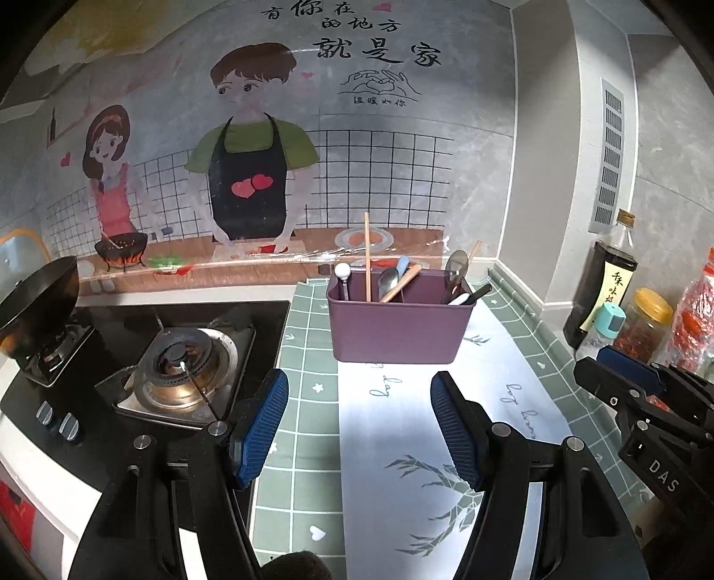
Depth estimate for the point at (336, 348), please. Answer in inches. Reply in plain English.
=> The distance from the camera to the point at (336, 348) is 14.8in.
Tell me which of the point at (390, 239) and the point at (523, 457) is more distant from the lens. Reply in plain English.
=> Of the point at (390, 239) and the point at (523, 457), the one with the larger depth is the point at (390, 239).
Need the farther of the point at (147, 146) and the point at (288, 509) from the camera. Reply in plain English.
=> Depth comparison of the point at (147, 146) and the point at (288, 509): the farther is the point at (147, 146).
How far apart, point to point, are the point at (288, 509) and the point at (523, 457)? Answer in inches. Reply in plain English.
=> The point at (288, 509) and the point at (523, 457) sit about 9.4in from each other.
